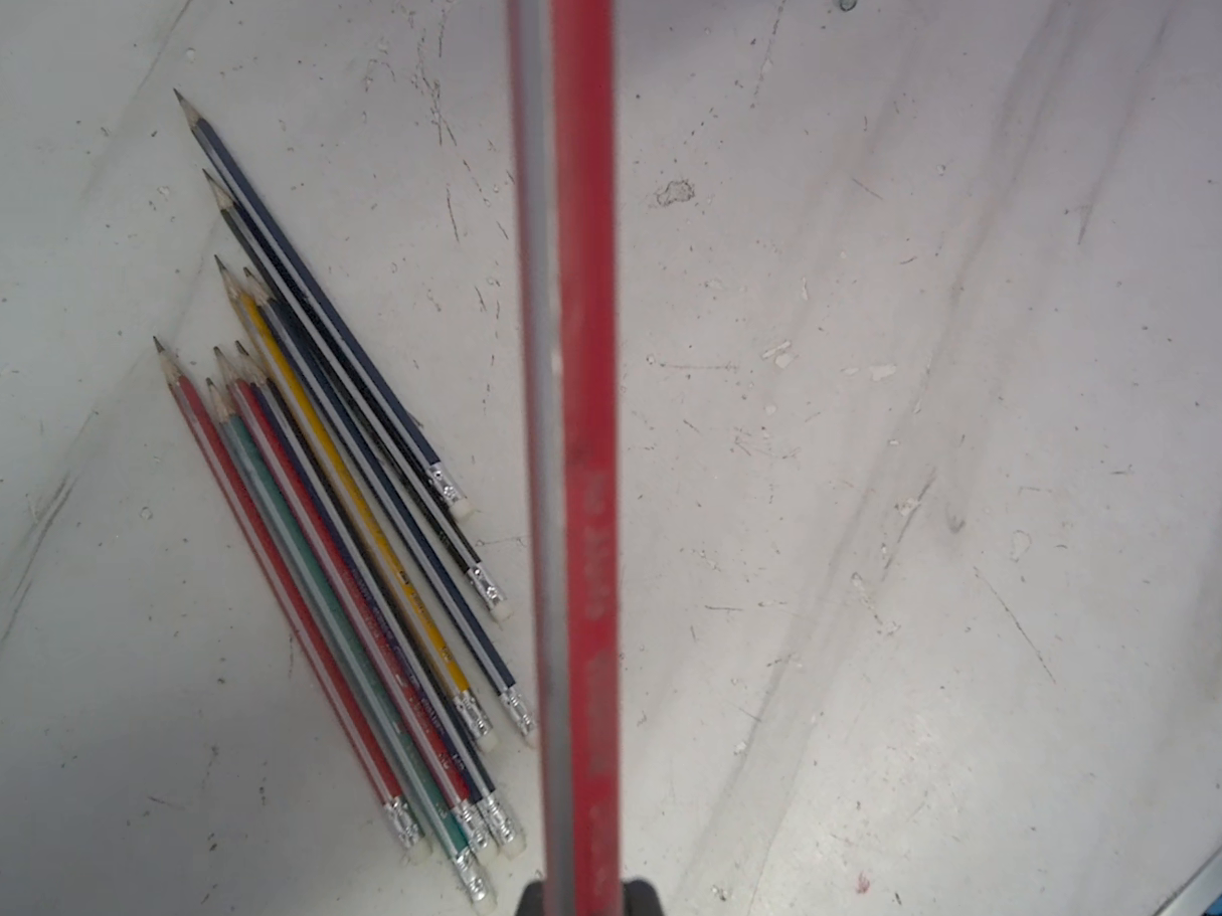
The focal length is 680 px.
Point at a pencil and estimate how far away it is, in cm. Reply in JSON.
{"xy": [199, 423], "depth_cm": 23.1}
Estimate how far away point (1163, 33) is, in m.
0.276
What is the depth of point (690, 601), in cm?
23.0
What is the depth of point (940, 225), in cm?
25.8
